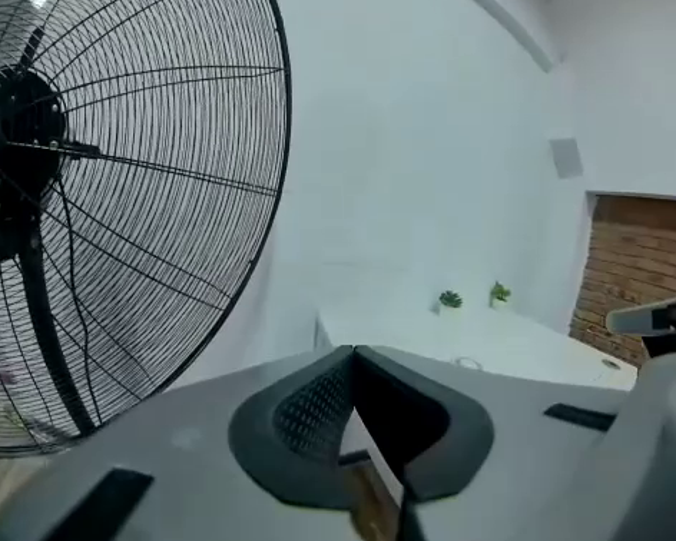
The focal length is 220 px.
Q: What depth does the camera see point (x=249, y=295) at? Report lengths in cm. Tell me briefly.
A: From the viewpoint of this photo, point (x=249, y=295) is 47.1 centimeters away.
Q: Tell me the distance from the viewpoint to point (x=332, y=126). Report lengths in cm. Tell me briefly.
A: The z-distance from the camera to point (x=332, y=126) is 42.5 centimeters.
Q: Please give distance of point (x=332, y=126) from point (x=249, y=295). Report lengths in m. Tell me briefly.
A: A straight line from point (x=332, y=126) to point (x=249, y=295) would be 0.426 meters long.
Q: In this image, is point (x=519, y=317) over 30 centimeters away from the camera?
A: Yes
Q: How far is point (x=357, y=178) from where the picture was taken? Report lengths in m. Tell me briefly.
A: Point (x=357, y=178) is at a depth of 0.475 meters.
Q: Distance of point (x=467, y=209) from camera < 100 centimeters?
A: Yes
